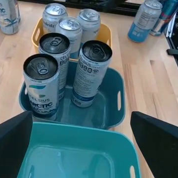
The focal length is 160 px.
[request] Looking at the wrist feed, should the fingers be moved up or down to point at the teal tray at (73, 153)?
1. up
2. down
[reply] 2
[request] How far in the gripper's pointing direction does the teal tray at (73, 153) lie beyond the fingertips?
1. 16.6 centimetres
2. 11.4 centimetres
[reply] 1
